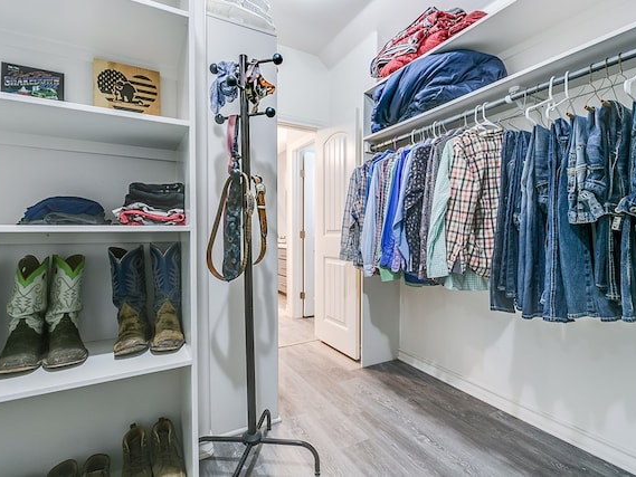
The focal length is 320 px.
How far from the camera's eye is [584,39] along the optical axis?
1.42 metres

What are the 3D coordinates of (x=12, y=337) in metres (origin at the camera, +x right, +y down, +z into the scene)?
(-0.94, 0.31, 0.95)

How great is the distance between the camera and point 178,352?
106 cm

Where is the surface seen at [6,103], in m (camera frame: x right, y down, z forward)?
(-0.83, -0.36, 0.82)

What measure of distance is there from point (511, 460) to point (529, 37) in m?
1.97

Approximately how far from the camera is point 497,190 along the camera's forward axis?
1.36 meters

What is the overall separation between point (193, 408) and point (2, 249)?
2.79 feet

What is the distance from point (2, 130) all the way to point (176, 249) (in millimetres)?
679

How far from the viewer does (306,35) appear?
255 cm

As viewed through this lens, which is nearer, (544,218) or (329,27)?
(544,218)

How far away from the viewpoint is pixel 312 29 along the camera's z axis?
250cm

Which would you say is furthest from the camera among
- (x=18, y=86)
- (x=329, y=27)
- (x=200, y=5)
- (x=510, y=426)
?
(x=329, y=27)

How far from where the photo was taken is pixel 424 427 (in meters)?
1.63

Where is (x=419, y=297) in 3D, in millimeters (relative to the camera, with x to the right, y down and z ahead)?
(737, 431, 2330)

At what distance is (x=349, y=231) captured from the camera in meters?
2.06

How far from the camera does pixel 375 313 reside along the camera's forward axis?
240 centimetres

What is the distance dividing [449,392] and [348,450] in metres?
0.86

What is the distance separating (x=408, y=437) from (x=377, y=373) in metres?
0.71

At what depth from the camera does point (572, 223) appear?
1.06 m

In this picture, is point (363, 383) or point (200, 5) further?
point (363, 383)

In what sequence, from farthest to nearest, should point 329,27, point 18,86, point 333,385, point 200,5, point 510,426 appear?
point 329,27 → point 333,385 → point 510,426 → point 200,5 → point 18,86

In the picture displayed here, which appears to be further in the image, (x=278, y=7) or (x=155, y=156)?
(x=278, y=7)

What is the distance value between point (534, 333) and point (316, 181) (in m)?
1.95
